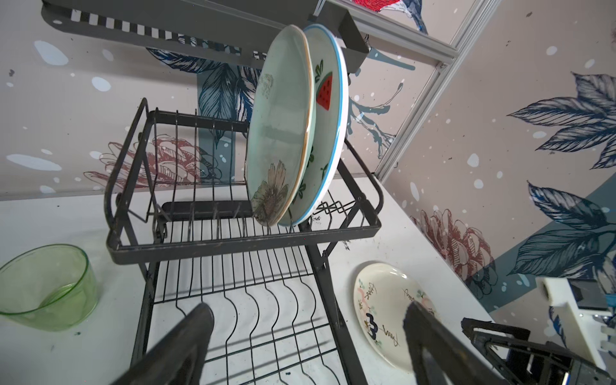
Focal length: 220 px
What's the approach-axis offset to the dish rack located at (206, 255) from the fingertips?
0.084 m forward.

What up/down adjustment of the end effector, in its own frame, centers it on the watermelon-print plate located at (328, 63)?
It's 0.094 m up.

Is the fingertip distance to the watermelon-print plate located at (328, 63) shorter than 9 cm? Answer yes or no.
no

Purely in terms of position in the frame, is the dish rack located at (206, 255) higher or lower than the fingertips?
In the frame, the dish rack located at (206, 255) appears higher than the fingertips.

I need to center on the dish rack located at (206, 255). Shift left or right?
My answer: left.

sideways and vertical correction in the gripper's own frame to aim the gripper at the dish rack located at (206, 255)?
Move the gripper 0.085 m left and 0.046 m down.

